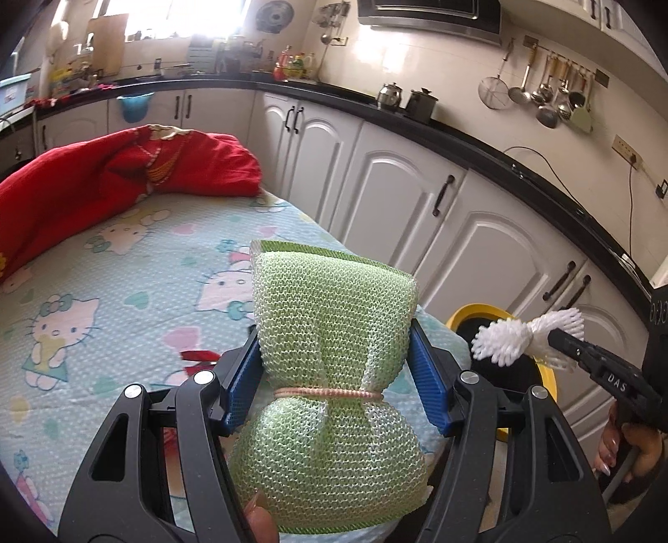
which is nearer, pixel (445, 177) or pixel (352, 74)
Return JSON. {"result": "pixel (445, 177)"}
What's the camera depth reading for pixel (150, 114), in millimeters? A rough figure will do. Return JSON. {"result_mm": 844}
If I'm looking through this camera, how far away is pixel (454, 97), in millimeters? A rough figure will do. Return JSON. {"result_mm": 944}
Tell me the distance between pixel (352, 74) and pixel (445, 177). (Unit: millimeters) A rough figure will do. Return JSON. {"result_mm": 1204}
